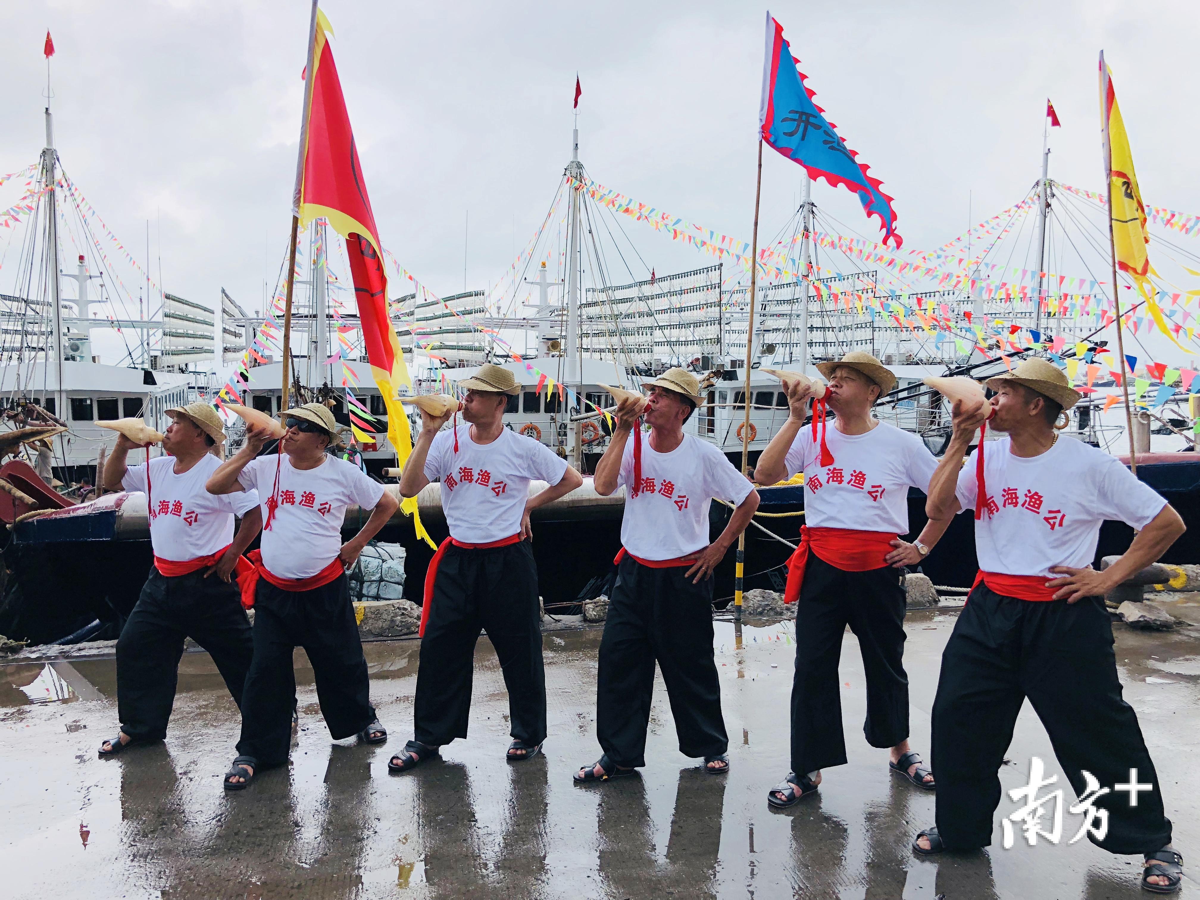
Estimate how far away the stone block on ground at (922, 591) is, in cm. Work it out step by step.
Edge pixels: (921, 573), (921, 608)
Physical span: about 27.5 cm
Span in the image = 608 - 573 = 35 px
Focal length: about 840 px
Depth = focal length * physical span / span in the image = 840 * 27.5 / 35 = 660.0 cm
